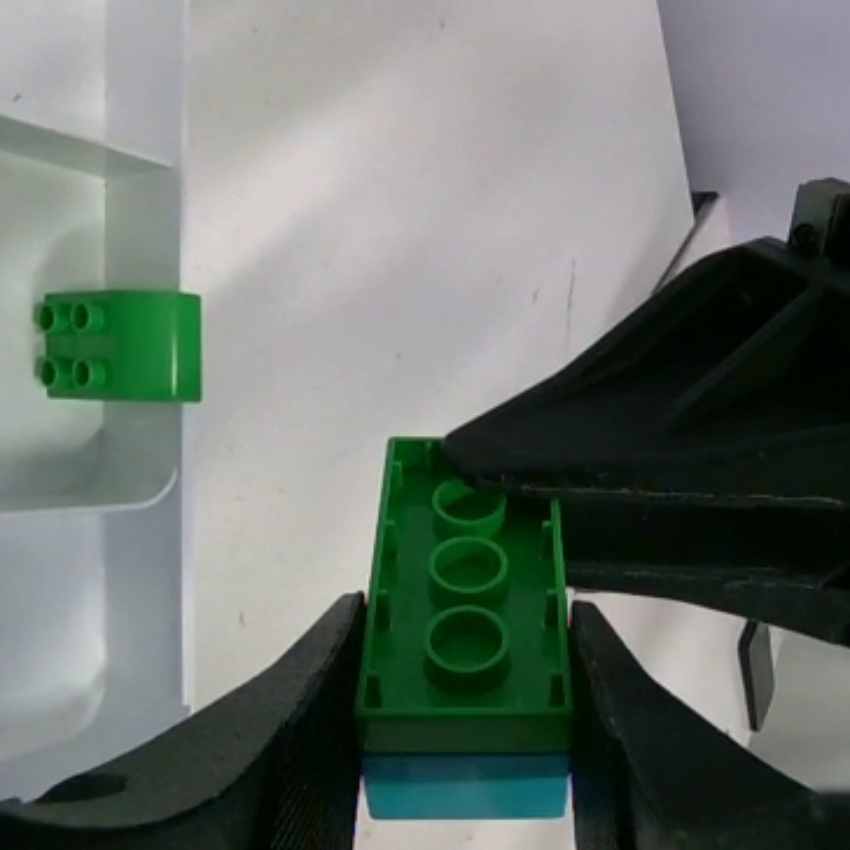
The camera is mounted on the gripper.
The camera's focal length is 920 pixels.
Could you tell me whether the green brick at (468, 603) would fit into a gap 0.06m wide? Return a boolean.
true
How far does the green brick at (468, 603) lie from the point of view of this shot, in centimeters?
14.2cm
